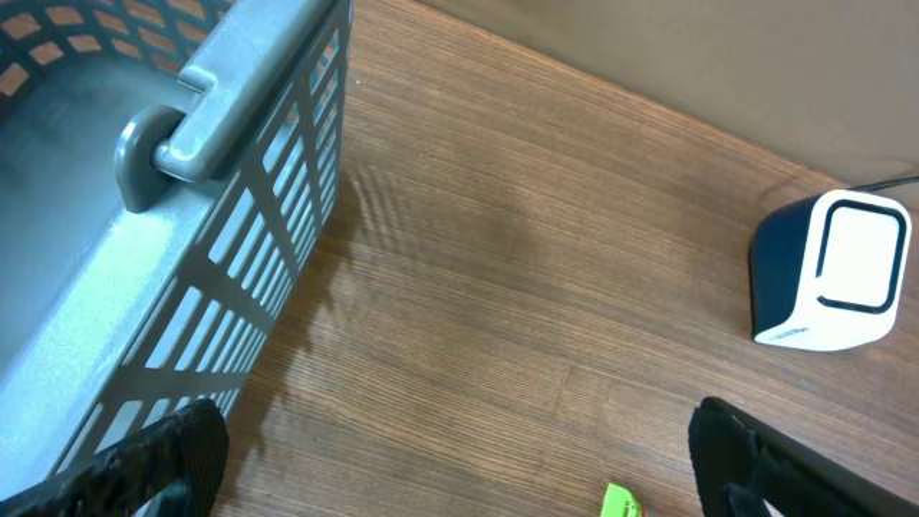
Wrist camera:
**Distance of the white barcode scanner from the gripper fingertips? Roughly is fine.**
roughly 15 in

